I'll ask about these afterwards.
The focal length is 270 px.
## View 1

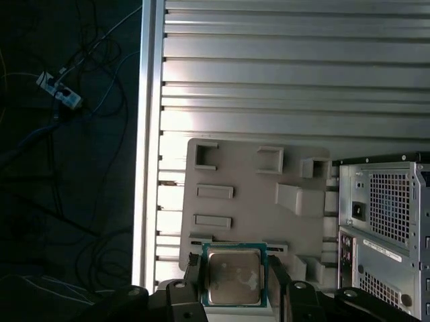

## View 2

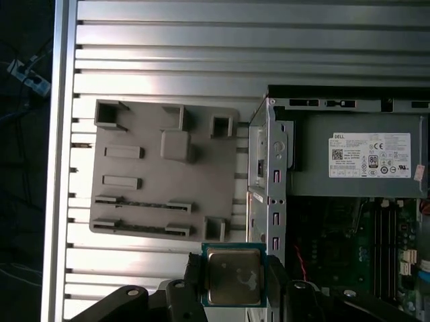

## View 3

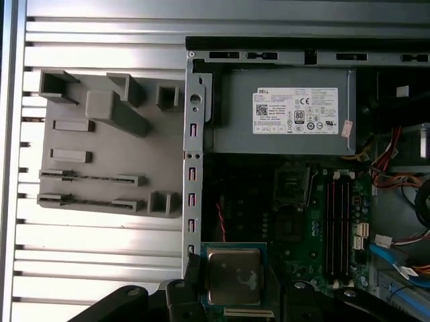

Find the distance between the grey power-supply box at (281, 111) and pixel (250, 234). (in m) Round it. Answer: 0.2 metres
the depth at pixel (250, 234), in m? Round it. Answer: 0.4 metres
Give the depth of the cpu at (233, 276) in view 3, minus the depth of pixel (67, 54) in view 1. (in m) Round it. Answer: -1.1 metres
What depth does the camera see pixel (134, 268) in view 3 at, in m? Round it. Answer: 0.4 metres
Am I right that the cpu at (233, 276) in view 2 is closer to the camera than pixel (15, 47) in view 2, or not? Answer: Yes
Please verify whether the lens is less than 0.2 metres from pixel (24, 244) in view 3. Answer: No
